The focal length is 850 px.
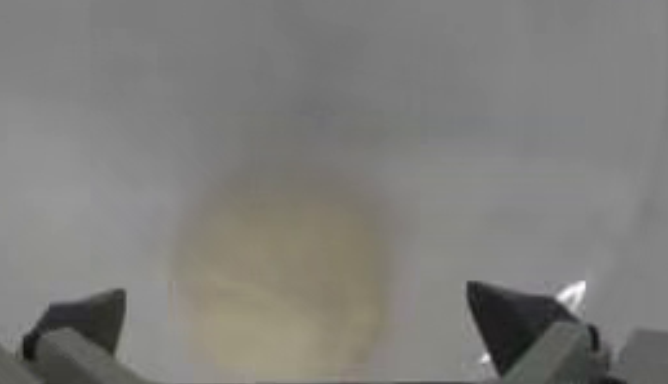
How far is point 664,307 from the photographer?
1.276 feet

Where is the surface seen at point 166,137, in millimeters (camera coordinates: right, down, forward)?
(-60, -19, 299)

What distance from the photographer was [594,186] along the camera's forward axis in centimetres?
35.0

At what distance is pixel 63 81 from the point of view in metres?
0.283

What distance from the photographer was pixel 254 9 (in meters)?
0.301

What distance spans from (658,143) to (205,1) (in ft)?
0.668

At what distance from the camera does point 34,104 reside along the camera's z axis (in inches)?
11.05

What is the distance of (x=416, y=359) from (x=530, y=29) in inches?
5.34

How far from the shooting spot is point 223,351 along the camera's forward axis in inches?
12.46

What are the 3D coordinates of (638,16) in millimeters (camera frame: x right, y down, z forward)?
(118, -69, 337)

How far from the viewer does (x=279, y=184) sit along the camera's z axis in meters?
0.316

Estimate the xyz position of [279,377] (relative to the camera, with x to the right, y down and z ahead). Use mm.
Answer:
(-21, 69, 326)

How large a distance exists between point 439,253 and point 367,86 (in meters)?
0.072

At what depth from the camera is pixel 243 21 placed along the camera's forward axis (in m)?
0.301

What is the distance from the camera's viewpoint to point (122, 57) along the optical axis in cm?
28.8

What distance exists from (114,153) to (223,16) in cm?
6.2
